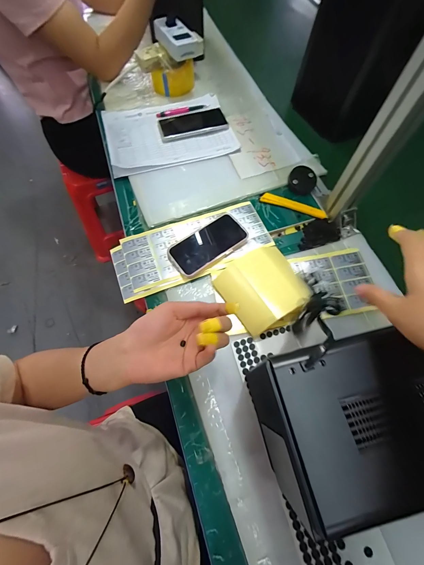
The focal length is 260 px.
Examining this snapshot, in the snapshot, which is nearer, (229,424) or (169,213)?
(229,424)

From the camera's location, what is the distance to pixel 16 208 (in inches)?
57.62

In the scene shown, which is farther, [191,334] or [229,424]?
[229,424]

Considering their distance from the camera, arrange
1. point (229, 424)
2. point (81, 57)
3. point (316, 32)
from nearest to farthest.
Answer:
point (229, 424) < point (316, 32) < point (81, 57)

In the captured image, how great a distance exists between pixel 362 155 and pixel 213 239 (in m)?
0.277

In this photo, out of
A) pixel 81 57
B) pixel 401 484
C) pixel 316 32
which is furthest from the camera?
pixel 81 57

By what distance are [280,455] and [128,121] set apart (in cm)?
76.5

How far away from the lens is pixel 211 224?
1.659 feet

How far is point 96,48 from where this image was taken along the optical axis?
0.642 metres

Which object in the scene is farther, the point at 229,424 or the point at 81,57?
the point at 81,57

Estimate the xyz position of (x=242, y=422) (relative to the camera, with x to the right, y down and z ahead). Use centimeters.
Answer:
(4.5, 20.5, 37.8)

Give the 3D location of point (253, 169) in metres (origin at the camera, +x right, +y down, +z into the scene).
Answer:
(0.092, -0.250, 0.568)

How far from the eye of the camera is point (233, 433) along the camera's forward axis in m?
0.373

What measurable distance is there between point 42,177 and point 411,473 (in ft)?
6.179

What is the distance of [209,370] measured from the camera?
0.413 metres

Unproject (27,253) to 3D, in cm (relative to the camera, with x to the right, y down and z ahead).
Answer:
(-99.2, -15.8, 138.3)

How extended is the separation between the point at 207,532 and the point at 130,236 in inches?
18.80

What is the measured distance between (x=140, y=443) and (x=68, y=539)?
0.881 ft

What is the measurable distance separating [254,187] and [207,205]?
0.113 m

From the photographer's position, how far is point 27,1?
22.40 inches

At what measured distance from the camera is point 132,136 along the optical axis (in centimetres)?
61.7

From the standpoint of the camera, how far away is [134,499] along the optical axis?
0.304 meters

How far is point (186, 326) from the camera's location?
293 millimetres
